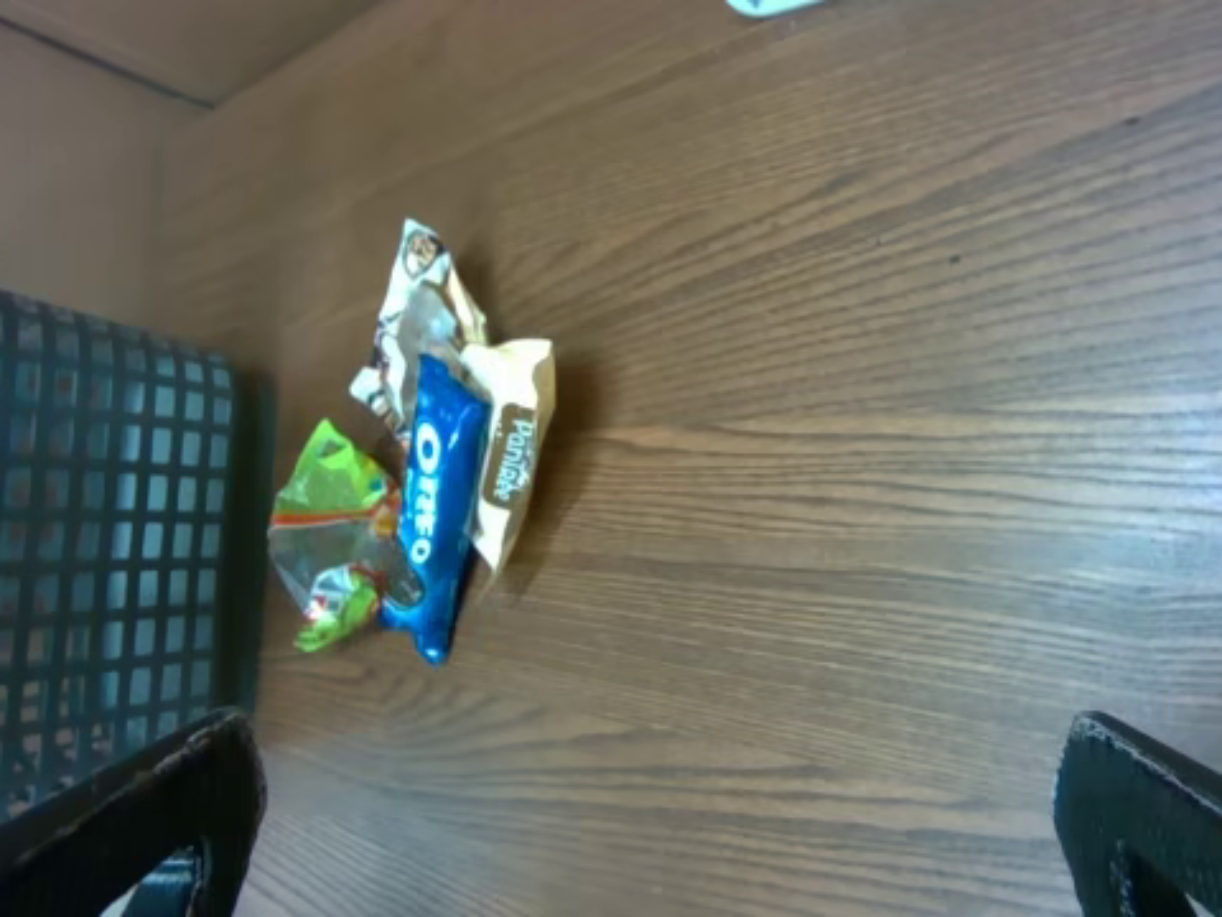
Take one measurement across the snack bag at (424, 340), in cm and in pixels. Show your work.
Actual size ~ 12.3 cm
Opposite edges: (394, 430), (452, 261)
Size in pixels = sqrt((452 - 394)**2 + (430 - 261)**2) = 179 px
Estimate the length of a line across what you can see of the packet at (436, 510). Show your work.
Actual size ~ 4.3 cm
Opposite edges: (402, 505), (470, 515)
Size in pixels = sqrt((470 - 402)**2 + (515 - 505)**2) = 69 px
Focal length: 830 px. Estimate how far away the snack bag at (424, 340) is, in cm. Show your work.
Depth = focal length * actual size / size in pixels = 830 * 12.3 / 179 = 57.0 cm
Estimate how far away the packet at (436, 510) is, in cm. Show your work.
Depth = focal length * actual size / size in pixels = 830 * 4.3 / 69 = 51.7 cm
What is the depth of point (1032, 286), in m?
0.35
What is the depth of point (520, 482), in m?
0.48
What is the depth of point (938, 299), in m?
0.37
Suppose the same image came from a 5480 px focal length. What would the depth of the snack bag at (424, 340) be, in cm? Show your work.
Depth = focal length * actual size / size in pixels = 5480 * 12.3 / 179 = 376.6 cm
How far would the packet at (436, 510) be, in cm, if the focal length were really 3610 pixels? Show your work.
Depth = focal length * actual size / size in pixels = 3610 * 4.3 / 69 = 225.0 cm
